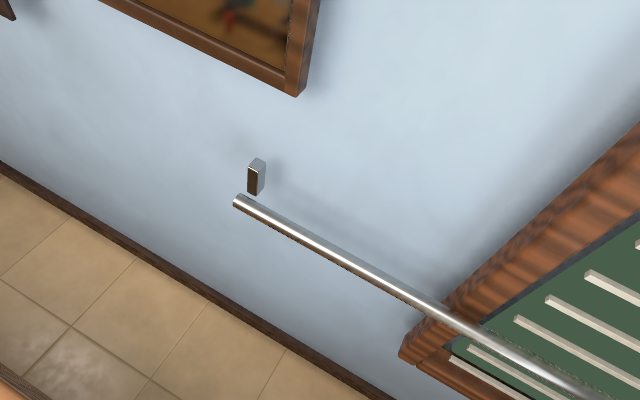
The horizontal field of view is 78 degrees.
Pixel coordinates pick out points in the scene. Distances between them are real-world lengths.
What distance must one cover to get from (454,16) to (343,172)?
0.417 m

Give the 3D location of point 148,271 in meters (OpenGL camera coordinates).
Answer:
(-0.876, -0.365, -2.036)

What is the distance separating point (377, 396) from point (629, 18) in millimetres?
1709

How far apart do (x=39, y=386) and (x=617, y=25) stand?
218.4 centimetres

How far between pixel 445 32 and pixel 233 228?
3.235 feet

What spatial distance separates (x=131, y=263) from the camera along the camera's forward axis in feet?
6.710

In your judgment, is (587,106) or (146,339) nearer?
(587,106)

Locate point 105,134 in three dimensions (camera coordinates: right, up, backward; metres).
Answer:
(-0.724, 0.221, -1.345)

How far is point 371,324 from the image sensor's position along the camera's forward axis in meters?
1.379

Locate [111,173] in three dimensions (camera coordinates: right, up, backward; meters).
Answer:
(-0.812, 0.103, -1.552)

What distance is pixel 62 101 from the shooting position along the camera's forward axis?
132.8 centimetres

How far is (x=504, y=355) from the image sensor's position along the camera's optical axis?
80.0cm

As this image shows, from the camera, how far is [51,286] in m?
1.914

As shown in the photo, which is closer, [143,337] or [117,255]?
[143,337]

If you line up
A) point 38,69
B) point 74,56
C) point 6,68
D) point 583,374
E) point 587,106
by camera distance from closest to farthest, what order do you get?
1. point 587,106
2. point 583,374
3. point 74,56
4. point 38,69
5. point 6,68

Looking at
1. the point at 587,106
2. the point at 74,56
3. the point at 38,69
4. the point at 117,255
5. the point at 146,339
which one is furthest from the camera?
the point at 117,255

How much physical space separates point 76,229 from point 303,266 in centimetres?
145.9

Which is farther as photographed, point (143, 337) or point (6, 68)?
point (143, 337)

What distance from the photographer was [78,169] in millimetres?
1692

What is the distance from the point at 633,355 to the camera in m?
0.781

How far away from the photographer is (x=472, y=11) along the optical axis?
1.810ft

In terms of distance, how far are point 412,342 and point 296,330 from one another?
0.802 meters

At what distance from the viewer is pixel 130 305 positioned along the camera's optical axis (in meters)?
1.923
